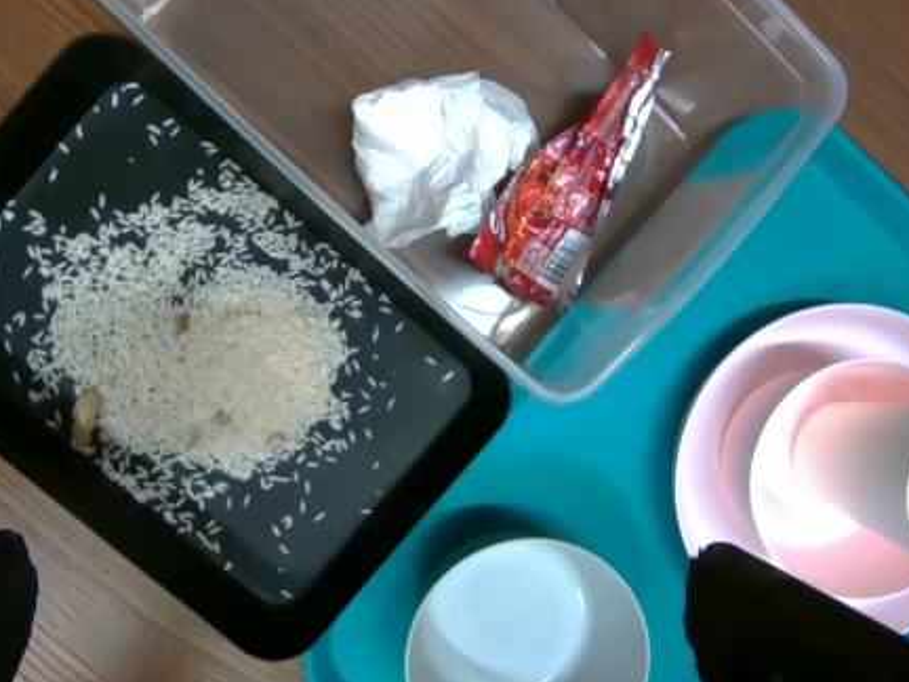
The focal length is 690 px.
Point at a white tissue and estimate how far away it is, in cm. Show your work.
Position in the image: (442, 129)
Edges: (360, 172), (536, 137)
Size in pixels = √((536 - 360)² + (172 - 137)²) = 179 px
True size ≈ 8.5 cm
Depth = focal length · true size / size in pixels = 690 · 8.5 / 179 = 32.8 cm
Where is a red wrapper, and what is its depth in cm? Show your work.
Position in the image: (533, 245)
Edges: (511, 293), (649, 37)
Size in pixels = √((649 - 511)² + (293 - 37)²) = 291 px
True size ≈ 13.5 cm
Depth = focal length · true size / size in pixels = 690 · 13.5 / 291 = 32.0 cm
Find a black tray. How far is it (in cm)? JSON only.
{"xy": [270, 600], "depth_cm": 36.5}
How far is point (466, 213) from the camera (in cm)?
32.7
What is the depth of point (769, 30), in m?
0.27
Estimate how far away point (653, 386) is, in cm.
37.2
